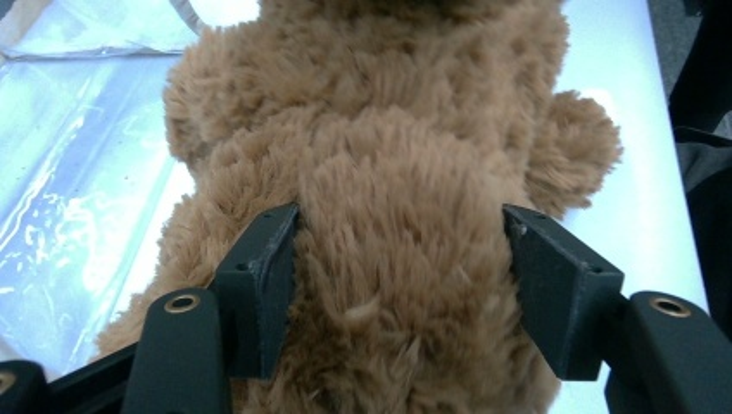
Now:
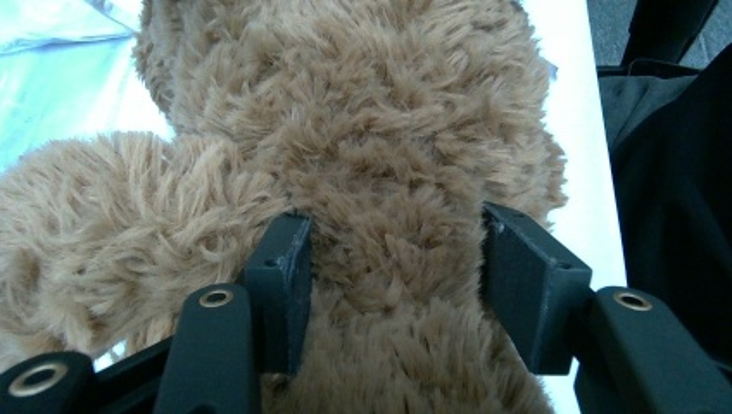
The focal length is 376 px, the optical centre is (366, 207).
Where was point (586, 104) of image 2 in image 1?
[663, 158]
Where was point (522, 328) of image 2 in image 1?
on the gripper
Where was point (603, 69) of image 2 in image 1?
hidden
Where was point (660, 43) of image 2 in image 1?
[701, 115]
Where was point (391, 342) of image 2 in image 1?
[514, 367]
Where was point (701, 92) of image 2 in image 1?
out of view
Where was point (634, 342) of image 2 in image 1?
on the gripper
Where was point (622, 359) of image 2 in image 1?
on the gripper
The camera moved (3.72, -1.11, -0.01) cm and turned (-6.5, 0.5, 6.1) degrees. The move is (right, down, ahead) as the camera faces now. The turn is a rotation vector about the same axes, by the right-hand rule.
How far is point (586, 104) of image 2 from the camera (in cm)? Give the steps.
Same point in image 1: (663, 158)
Lens distortion: small
With the camera's turn undone = (663, 158) rotated by (6.5, -0.5, -6.1) degrees = (656, 82)
Disparity in x = 656 − 586 = 70 px
Pixels from centre = 656 − 366 = 290 px
Depth = (focal length × move right − pixels from centre × move ahead) ÷ disparity = (376 × 3.72 − 290 × (-0.01)) ÷ 70 = (1398.72 − (-2.9)) ÷ 70 = 1401.62 ÷ 70 = 20.0 cm
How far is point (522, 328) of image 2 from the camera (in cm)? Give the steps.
Same point in image 1: it moves with the camera, so can't triangulate
Depth ≈ 8.0 cm
